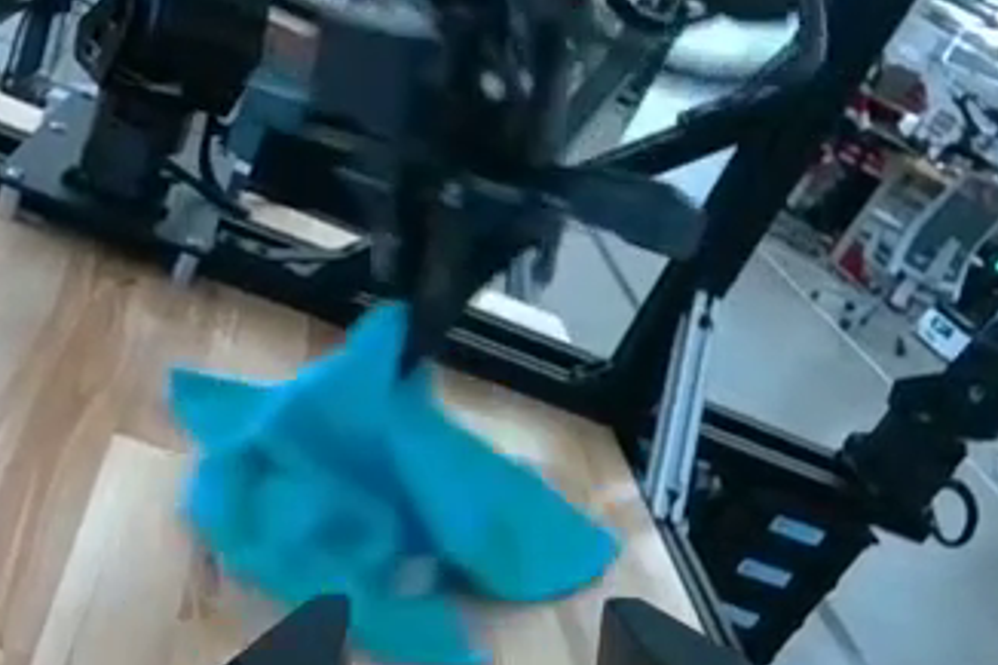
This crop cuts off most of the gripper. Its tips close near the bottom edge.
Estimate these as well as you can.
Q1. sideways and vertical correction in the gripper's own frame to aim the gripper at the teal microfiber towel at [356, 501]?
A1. left: 30 millimeters; down: 94 millimeters

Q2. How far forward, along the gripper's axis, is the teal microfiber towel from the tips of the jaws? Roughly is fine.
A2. around 282 millimeters

